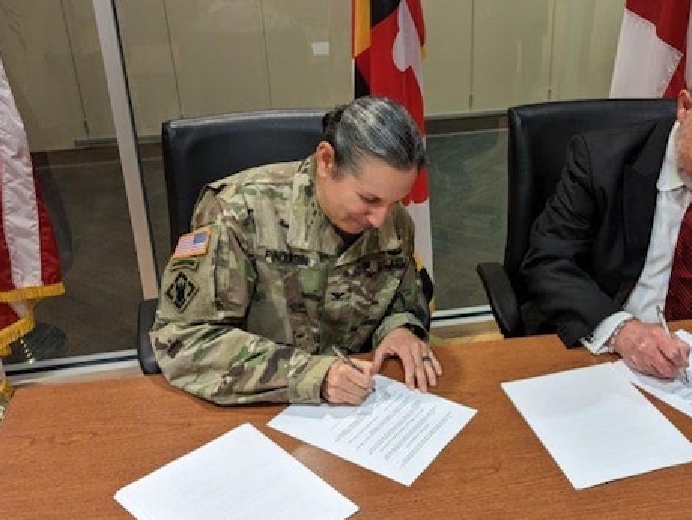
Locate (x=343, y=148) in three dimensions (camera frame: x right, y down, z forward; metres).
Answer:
(0.00, -0.19, 1.29)

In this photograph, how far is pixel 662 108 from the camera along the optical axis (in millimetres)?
1791

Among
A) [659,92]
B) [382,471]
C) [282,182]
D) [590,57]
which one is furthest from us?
[590,57]

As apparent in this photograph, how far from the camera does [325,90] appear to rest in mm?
2985

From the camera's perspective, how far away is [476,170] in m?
3.30

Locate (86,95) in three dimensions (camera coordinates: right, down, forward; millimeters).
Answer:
(-818, -525, 2563)

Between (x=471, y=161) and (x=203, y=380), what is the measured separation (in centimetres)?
221

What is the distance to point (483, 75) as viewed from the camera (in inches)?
121

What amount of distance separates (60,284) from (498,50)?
5.91 feet

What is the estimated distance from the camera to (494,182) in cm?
330

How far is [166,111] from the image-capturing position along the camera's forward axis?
2805mm

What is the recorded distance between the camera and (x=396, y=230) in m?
1.51

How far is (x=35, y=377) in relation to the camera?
273 cm

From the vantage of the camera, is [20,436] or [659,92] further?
[659,92]

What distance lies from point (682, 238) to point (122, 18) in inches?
75.0

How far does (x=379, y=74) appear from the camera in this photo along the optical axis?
2316 mm

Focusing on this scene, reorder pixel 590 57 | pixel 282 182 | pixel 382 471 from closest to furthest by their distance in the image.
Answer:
pixel 382 471, pixel 282 182, pixel 590 57

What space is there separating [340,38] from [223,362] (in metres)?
1.88

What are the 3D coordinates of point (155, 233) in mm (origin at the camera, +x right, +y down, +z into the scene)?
(-655, -93, 2787)

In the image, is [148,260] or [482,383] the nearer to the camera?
[482,383]

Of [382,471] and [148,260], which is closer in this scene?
[382,471]

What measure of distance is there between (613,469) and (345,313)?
1.95 ft

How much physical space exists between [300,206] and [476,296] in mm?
1730
